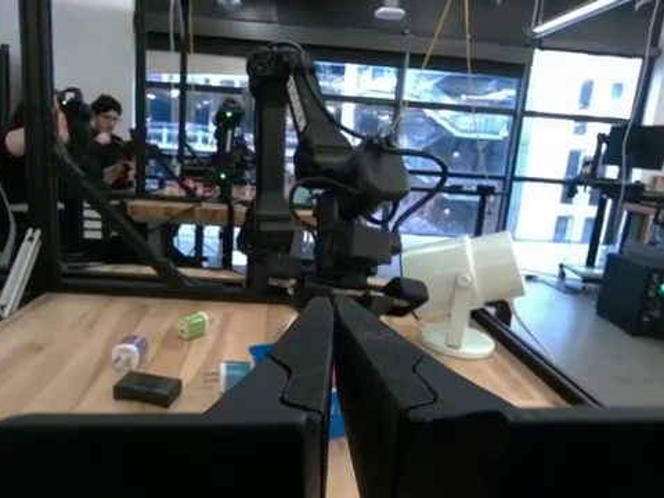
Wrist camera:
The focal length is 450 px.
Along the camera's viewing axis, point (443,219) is 441.0 centimeters out.
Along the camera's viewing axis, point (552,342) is 279.0 centimeters out.
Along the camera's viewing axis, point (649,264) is 295.9 centimeters out.
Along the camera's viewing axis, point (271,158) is 70.0 centimeters out.
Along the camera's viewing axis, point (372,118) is 410.3 centimeters out.
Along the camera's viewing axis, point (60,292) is 71.4 centimeters out.
